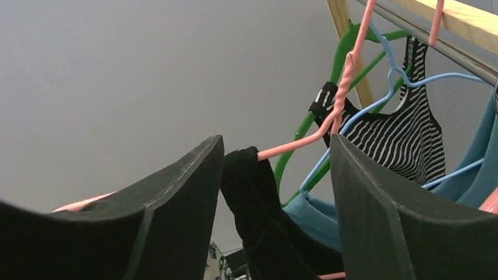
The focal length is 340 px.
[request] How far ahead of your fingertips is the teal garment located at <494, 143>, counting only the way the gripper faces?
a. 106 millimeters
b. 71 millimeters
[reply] a
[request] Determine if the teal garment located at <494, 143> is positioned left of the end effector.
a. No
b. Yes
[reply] a
